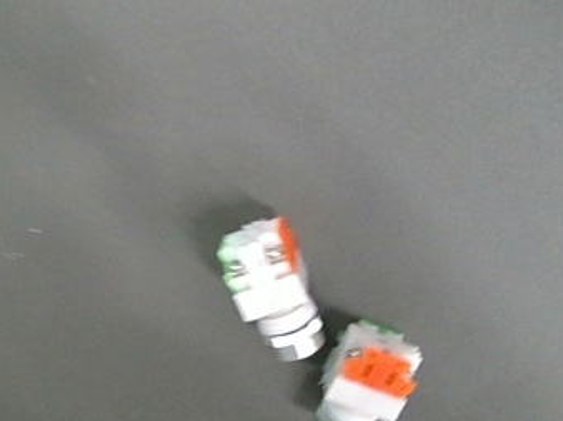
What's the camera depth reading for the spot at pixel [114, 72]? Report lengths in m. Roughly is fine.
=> 0.29
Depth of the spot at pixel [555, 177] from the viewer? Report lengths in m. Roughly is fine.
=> 0.30
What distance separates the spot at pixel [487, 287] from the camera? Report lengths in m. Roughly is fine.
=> 0.32
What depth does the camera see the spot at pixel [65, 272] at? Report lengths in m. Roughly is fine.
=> 0.32
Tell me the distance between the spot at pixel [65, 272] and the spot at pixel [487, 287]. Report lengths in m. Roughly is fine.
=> 0.21
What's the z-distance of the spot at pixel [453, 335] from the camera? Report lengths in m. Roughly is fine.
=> 0.33
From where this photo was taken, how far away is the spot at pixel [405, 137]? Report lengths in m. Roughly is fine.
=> 0.30
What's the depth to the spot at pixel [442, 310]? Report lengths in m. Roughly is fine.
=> 0.32
